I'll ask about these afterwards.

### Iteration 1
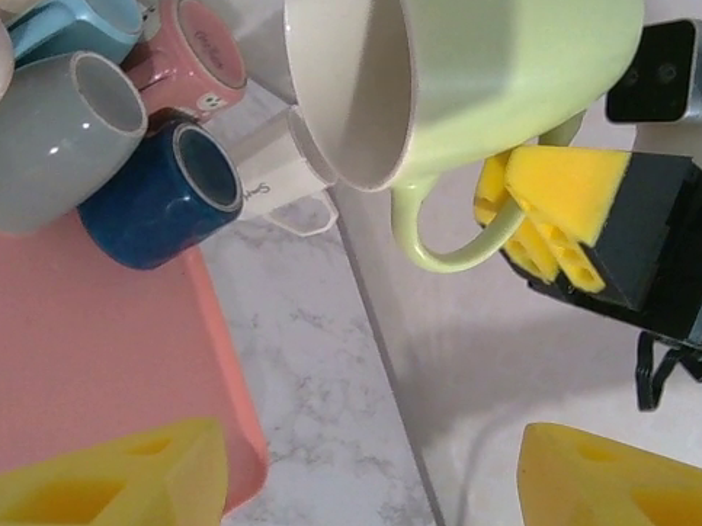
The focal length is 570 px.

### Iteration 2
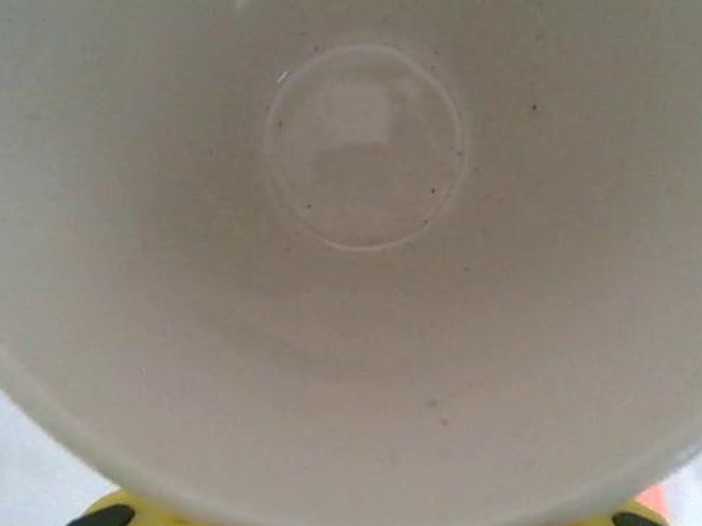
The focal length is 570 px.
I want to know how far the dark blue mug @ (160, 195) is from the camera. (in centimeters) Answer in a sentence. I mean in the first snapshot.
The dark blue mug @ (160, 195) lies at roughly 38.2cm from the camera.
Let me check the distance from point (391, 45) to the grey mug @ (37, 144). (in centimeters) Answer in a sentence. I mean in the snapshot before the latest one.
The real-world distance between point (391, 45) and the grey mug @ (37, 144) is approximately 20.3cm.
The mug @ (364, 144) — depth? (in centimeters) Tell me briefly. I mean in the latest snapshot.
The picture puts the mug @ (364, 144) at a depth of 13.7cm.
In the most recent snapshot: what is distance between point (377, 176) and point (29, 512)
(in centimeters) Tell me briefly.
The straight-line distance between point (377, 176) and point (29, 512) is 21.8cm.
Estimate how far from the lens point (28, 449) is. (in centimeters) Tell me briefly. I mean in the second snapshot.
Point (28, 449) has a depth from the camera of 25.0cm.
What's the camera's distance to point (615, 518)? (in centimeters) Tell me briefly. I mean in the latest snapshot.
Judging by eye, point (615, 518) is 6.0cm from the camera.
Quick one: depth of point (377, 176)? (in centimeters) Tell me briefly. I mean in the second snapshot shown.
Point (377, 176) lies at roughly 13.6cm from the camera.
